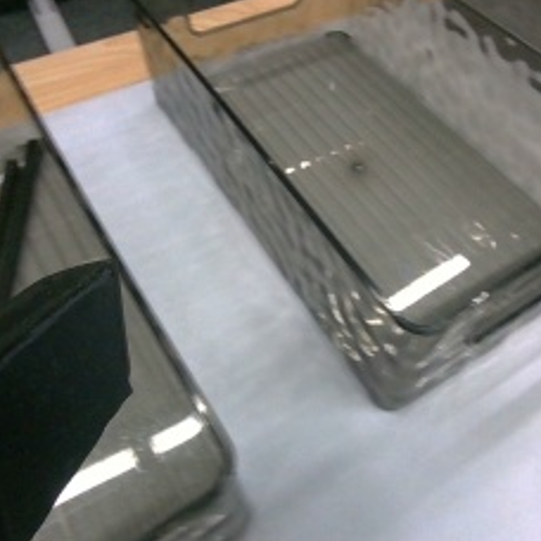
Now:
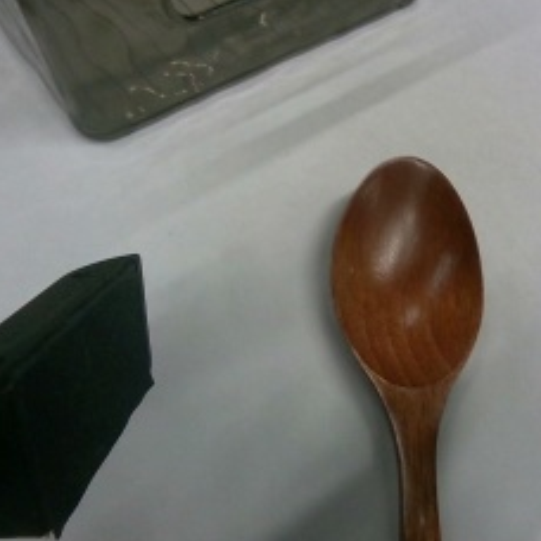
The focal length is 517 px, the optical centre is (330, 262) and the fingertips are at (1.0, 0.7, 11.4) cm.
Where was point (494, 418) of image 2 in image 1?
out of view
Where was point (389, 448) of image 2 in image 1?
out of view
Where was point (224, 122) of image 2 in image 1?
[475, 392]
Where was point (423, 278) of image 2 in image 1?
out of view
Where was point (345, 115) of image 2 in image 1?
out of view
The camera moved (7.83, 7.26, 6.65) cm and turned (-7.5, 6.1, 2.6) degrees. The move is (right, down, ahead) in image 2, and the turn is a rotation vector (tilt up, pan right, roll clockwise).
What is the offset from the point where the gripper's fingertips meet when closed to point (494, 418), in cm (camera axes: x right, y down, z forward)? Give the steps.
Match in image 1: out of view, so can't triangulate
Depth ≈ 13.8 cm
Right of the camera = (x − centre x) × depth / focal length = (494 − 330) × 13.8 / 517 = 4.4 cm
Down from the camera = (y − centre y) × depth / focal length = (418 − 262) × 13.8 / 517 = 4.2 cm
From the fingertips = (right, down, depth) − fingertips = (4.4, 4.2, 13.8) − (1.0, 0.7, 11.4) = (3.4, 3.5, 2.4) cm
Between the fingers? no
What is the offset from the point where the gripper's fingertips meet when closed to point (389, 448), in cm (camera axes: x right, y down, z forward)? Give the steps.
Match in image 1: out of view, so can't triangulate
Depth ≈ 13.1 cm
Right of the camera = (x − centre x) × depth / focal length = (389 − 330) × 13.1 / 517 = 1.5 cm
Down from the camera = (y − centre y) × depth / focal length = (448 − 262) × 13.1 / 517 = 4.7 cm
From the fingertips = (right, down, depth) − fingertips = (1.5, 4.7, 13.1) − (1.0, 0.7, 11.4) = (0.5, 4.0, 1.7) cm
Between the fingers? no
